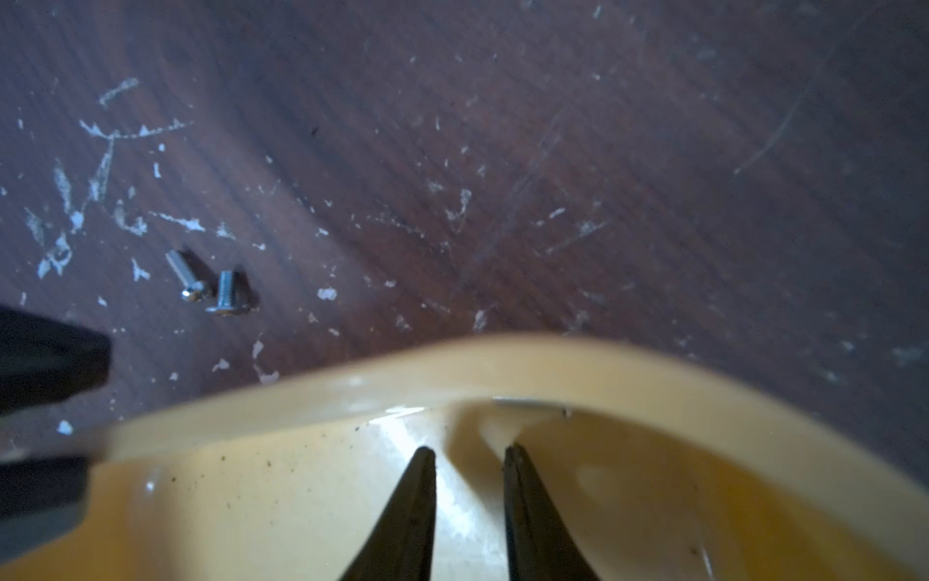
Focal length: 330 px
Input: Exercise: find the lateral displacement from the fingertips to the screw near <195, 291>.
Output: 10.4 cm left.
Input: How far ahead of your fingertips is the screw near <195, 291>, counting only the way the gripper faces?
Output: Roughly 4.7 cm.
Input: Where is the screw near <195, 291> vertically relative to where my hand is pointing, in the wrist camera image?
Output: 3.0 cm up.
